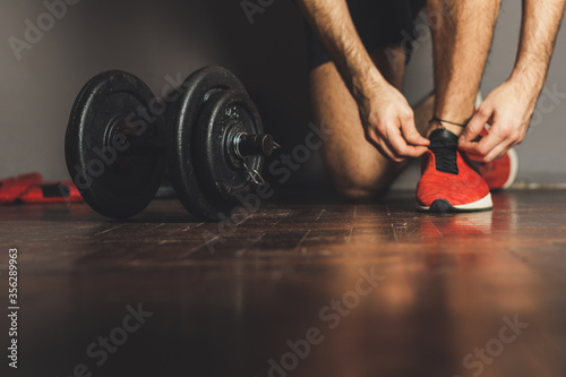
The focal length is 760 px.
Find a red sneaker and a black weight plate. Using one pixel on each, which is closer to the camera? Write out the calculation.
Red sneaker: pixel (449, 179), depth ~ 111.2 cm
Black weight plate: pixel (186, 138), depth ~ 99.5 cm
Compare the depths: 99.5 < 111.2
Closer to the camera: black weight plate
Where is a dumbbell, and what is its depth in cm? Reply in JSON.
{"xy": [171, 144], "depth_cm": 98.9}
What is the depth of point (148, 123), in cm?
112.5
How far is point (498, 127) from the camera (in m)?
1.058
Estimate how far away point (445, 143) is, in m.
1.144
